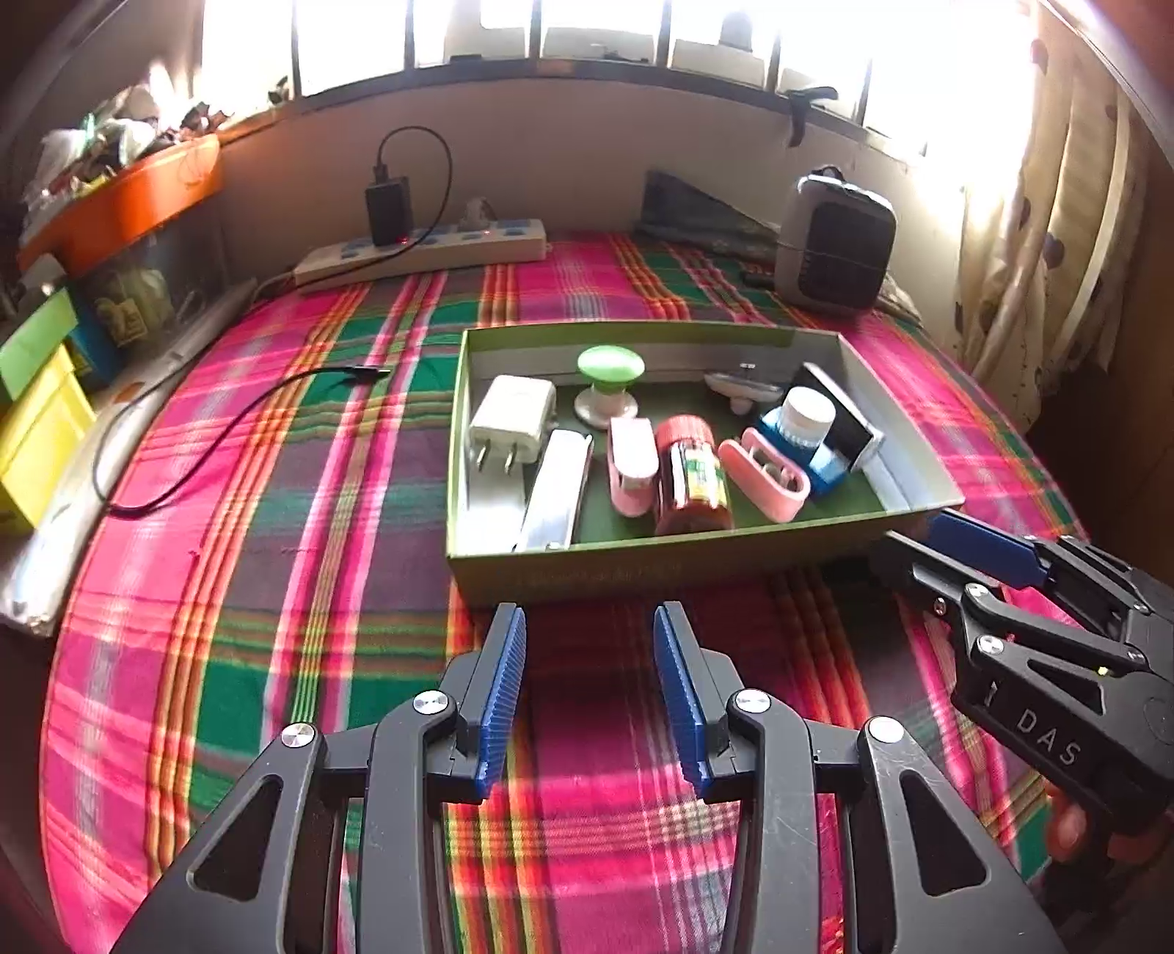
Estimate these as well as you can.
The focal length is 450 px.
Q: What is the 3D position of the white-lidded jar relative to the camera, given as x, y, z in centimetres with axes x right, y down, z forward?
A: (10.6, -4.1, 19.8)
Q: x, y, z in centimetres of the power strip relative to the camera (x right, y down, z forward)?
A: (-15.1, -23.2, 36.4)
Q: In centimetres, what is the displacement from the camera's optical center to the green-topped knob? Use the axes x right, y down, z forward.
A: (1.1, -6.5, 21.5)
